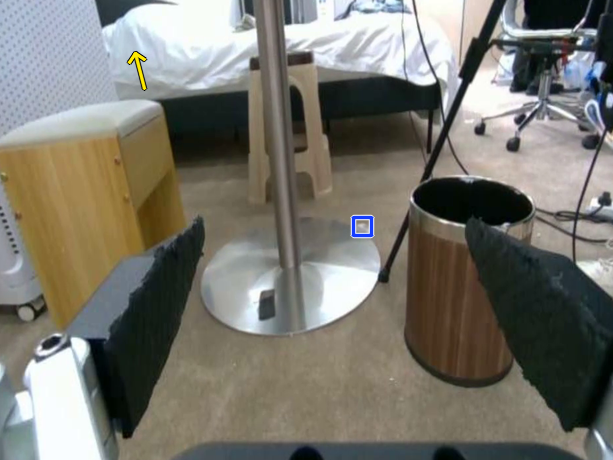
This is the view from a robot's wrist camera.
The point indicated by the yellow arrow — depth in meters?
1.817 m

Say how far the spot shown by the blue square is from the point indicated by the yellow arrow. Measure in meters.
1.538 m

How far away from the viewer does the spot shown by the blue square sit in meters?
1.157 m

